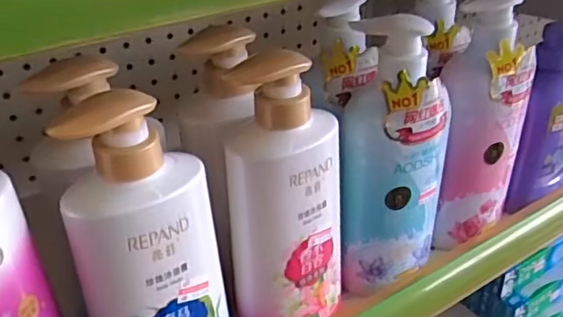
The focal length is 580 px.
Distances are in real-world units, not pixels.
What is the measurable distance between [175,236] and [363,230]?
0.577 feet

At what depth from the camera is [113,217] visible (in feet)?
1.034

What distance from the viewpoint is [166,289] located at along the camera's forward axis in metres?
0.344

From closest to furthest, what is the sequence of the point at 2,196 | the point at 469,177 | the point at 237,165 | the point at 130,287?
the point at 2,196 < the point at 130,287 < the point at 237,165 < the point at 469,177

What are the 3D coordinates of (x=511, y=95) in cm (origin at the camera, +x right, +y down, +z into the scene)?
(18.8, -5.2, 46.1)

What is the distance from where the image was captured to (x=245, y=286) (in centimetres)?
41.4

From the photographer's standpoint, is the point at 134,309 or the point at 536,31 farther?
the point at 536,31

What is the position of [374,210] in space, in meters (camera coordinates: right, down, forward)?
(0.072, 0.040, 0.441)

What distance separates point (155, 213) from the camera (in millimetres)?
322

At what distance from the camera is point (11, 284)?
296 mm

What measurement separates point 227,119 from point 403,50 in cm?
13.1

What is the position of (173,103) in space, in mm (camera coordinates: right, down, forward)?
(-72, -37, 397)

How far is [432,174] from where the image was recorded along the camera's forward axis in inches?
17.42

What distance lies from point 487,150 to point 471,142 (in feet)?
0.064

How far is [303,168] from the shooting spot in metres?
0.366

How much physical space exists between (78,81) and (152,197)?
0.278 feet

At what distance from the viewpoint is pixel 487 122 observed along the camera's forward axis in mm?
464

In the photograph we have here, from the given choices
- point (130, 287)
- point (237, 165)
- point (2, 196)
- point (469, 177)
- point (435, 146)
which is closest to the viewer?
point (2, 196)

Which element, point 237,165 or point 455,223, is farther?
point 455,223

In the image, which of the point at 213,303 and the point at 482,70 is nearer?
the point at 213,303

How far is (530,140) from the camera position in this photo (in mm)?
540

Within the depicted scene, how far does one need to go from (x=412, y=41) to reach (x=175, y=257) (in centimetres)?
21.4

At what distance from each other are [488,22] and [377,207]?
0.562 feet
